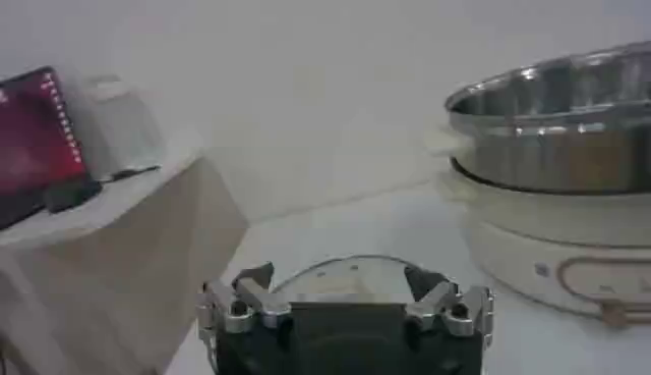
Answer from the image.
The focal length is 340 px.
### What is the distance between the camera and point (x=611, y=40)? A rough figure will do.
It's about 61 centimetres away.

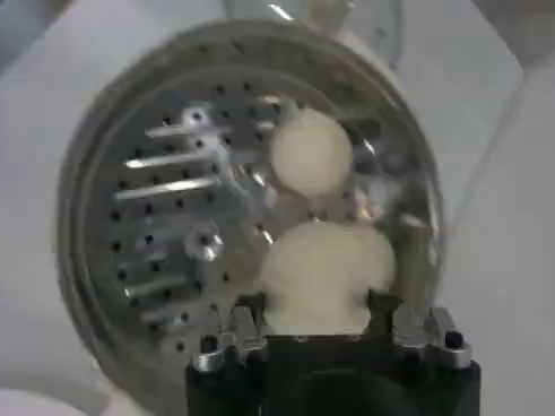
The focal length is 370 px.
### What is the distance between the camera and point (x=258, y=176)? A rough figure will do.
It's about 33 centimetres away.

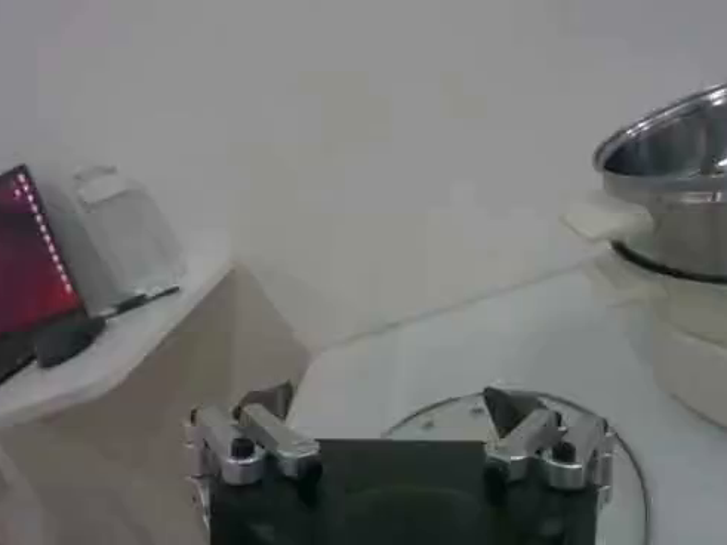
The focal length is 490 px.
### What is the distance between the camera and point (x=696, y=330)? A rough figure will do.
It's about 36 centimetres away.

